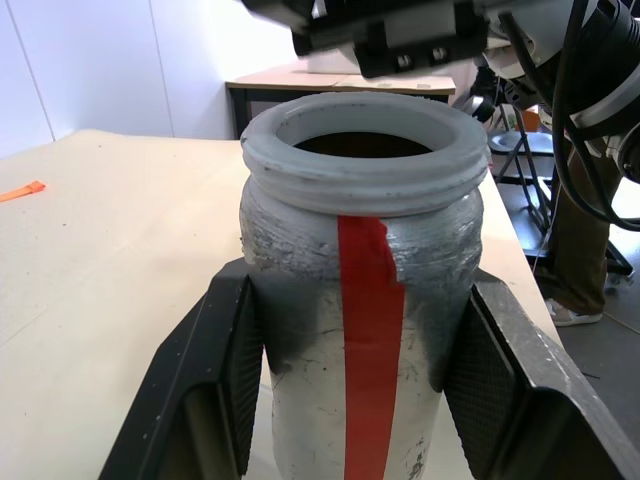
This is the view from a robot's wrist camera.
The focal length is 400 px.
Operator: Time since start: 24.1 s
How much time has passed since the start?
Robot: 24.1 s
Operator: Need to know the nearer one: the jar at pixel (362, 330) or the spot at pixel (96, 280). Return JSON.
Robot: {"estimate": "jar at pixel (362, 330)"}
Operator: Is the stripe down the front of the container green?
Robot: No, it's red.
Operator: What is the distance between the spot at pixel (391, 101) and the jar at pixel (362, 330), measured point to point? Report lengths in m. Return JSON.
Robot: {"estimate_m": 0.045}
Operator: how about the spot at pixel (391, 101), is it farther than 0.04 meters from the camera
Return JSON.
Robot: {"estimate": true}
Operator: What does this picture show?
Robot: A black two-fingered gripper holds a worn, whitish-grey container with a red stripe above a light tabletop, with robot parts and a person's leg in the background.
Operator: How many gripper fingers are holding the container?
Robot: Two.
